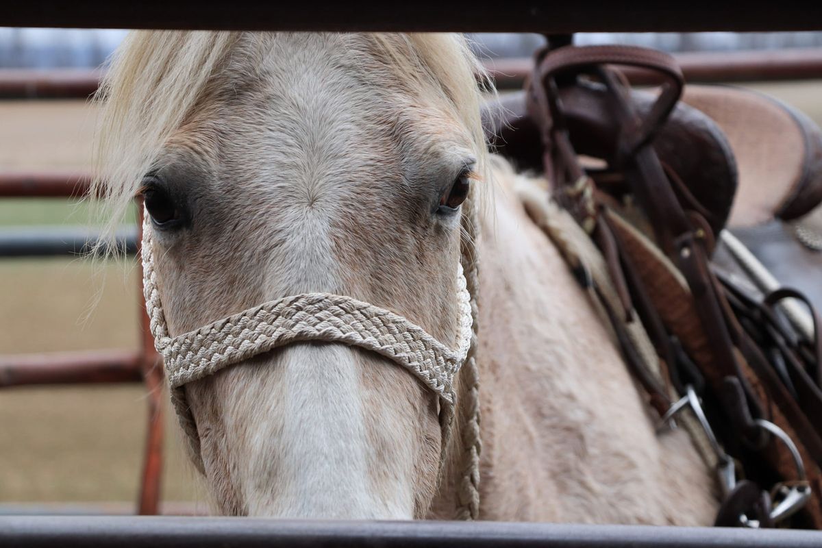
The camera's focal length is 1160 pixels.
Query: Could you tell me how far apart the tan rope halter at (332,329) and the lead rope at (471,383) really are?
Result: 19.1 centimetres
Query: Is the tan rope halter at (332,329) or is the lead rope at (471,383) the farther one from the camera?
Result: the lead rope
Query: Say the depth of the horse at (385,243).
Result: 77.1 centimetres
